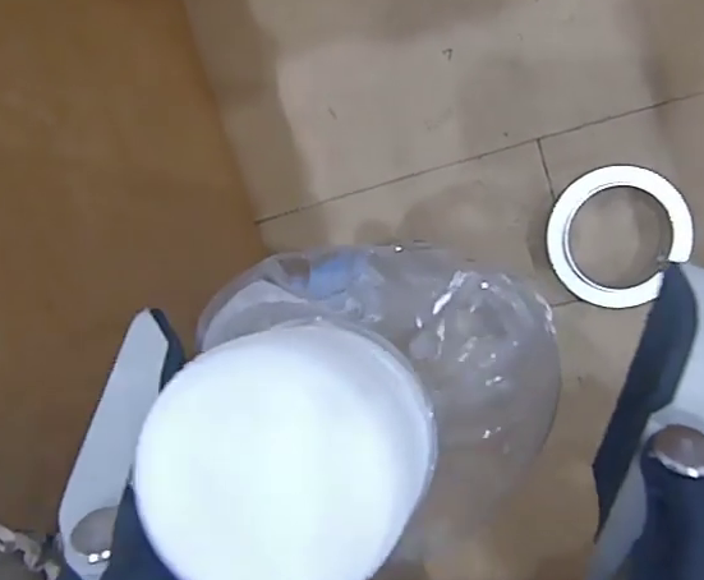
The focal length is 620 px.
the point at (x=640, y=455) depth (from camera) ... 0.077 m
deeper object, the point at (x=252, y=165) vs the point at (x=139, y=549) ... the point at (x=252, y=165)
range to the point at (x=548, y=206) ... 0.223 m
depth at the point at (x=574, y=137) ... 0.218 m
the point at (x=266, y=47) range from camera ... 0.240 m
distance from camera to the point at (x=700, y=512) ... 0.068 m
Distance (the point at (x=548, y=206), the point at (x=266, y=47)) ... 0.124 m
